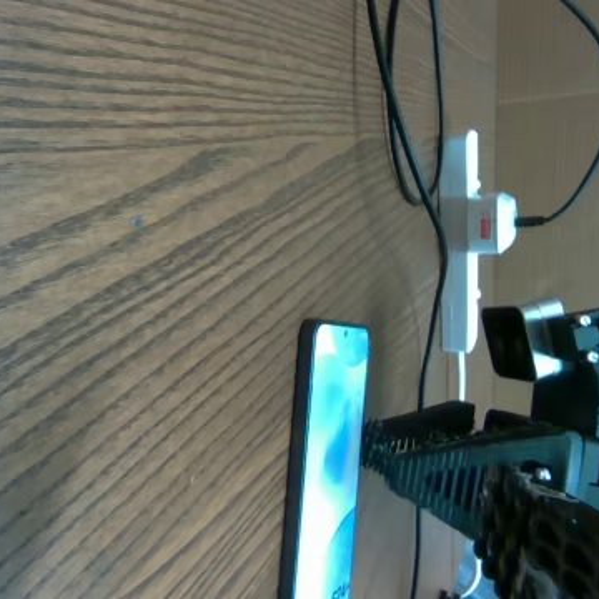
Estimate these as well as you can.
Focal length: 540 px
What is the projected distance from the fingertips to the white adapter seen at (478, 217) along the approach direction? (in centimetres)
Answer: 37.5 centimetres
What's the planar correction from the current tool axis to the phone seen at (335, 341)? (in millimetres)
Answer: 49 millimetres right; 61 millimetres down
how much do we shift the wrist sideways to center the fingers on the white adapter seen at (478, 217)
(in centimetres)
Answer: 20.8 centimetres right
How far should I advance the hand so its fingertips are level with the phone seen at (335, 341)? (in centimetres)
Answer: 15.6 centimetres
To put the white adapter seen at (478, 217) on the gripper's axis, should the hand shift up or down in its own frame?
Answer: down
